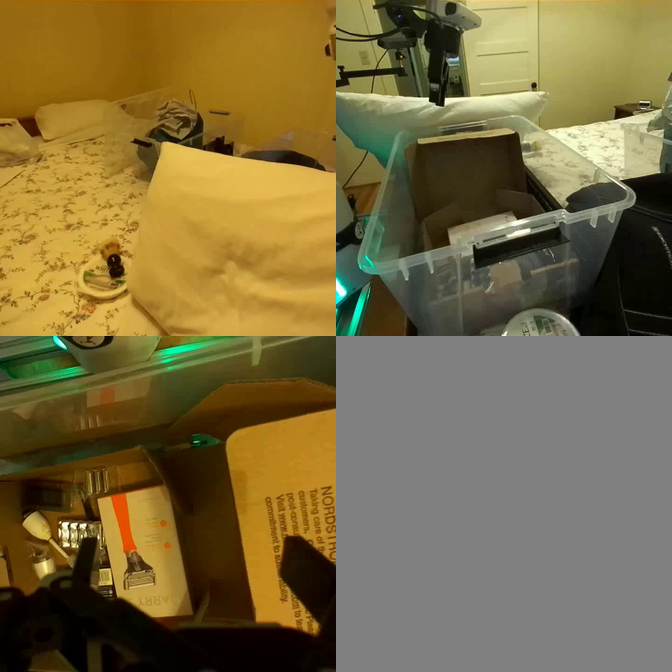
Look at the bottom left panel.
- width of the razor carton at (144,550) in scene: 0.109 m.
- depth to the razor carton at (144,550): 0.491 m.
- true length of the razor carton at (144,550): 0.186 m.
